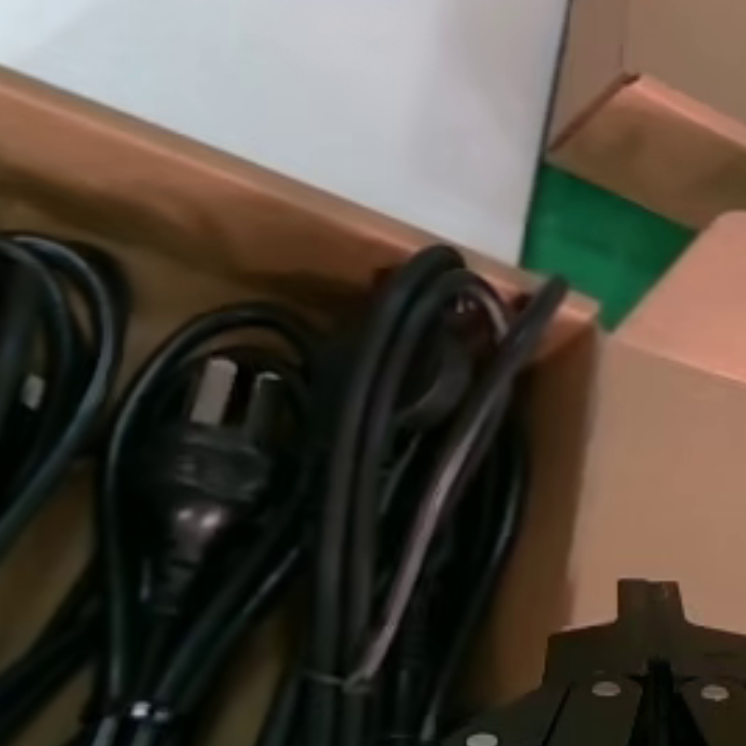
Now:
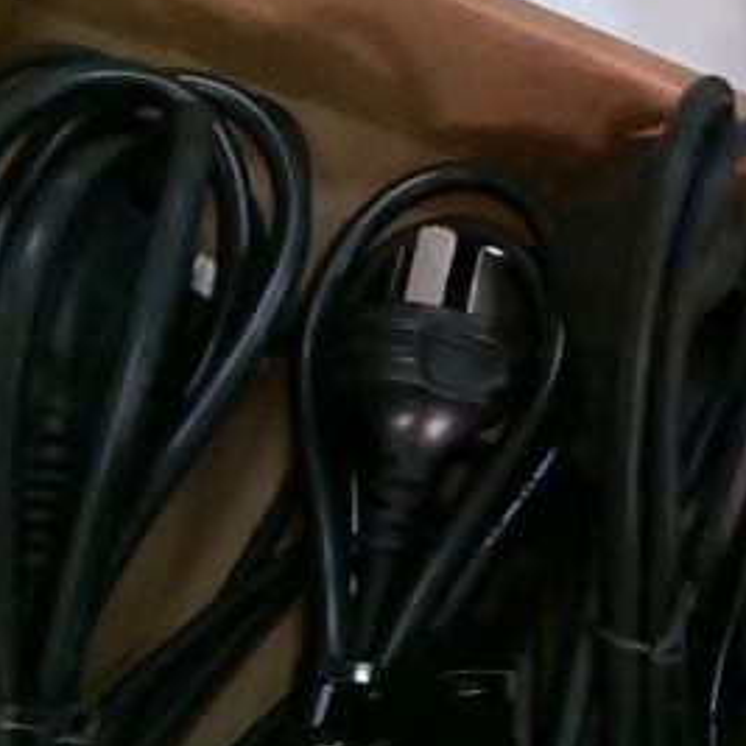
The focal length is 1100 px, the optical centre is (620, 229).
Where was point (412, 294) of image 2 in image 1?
[196, 415]
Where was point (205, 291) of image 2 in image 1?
[33, 405]
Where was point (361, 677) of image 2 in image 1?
[139, 712]
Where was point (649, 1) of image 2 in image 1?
[434, 154]
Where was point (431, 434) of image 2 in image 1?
[206, 524]
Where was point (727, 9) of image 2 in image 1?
[506, 155]
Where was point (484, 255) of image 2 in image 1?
[262, 380]
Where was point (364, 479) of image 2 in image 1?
[154, 558]
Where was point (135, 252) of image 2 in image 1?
out of view
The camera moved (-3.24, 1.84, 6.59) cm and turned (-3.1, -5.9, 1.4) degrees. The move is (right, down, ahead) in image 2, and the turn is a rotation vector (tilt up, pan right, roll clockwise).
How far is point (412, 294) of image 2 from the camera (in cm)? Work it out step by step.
Match in image 1: (196, 415)
Lens distortion: small
Corrected for the turn = (196, 415) rotated by (3.1, 5.9, -1.4) degrees = (328, 358)
Parallax in x = 328 - 412 = -84 px
Pixels from centre = 328 - 620 = -292 px
Depth = (focal length * move right - pixels from centre * move ahead) / parallax = (1100 * (-3.24) - (-292) * 6.59) / (-84) = (-3564 - (-1924.28)) / (-84) = -1639.72 / (-84) = 19.5 cm
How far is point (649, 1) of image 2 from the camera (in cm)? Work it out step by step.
Match in image 1: (434, 154)
Lens distortion: small
Corrected for the turn = (434, 154) rotated by (3.1, 5.9, -1.4) degrees = (546, 98)
Parallax in x = 546 - 649 = -103 px
Pixels from centre = 546 - 620 = -74 px
Depth = (focal length * move right - pixels from centre * move ahead) / parallax = (1100 * (-3.24) - (-74) * 6.59) / (-103) = (-3564 - (-487.66)) / (-103) = -3076.34 / (-103) = 29.9 cm
